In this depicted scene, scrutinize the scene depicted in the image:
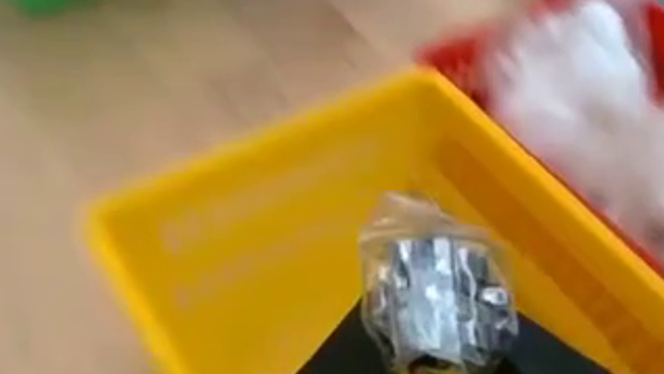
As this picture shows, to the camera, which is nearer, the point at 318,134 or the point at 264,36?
the point at 318,134

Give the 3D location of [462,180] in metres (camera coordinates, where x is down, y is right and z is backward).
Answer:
(-0.002, 0.040, -0.203)

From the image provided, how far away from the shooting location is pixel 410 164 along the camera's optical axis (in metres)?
0.216

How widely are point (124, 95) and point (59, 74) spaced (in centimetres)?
2.7

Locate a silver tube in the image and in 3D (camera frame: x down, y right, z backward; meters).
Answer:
(433, 301), at (0.014, 0.013, -0.084)

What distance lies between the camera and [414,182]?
0.725ft

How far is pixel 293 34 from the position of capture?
0.306m

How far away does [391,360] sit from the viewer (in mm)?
78

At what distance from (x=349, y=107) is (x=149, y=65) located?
0.389 feet

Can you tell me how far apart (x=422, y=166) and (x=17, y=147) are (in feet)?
0.476

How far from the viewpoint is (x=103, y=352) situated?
0.679ft

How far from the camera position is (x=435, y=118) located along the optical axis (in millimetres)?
205

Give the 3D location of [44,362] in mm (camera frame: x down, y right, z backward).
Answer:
(52, -85, -202)

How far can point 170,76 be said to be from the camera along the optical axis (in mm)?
278

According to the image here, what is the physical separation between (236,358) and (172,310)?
0.027 meters

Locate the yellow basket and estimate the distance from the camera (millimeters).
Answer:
(236, 249), 195 millimeters

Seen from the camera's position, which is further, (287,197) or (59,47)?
(59,47)

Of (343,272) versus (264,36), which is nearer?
(343,272)

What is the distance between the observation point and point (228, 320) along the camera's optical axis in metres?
0.201
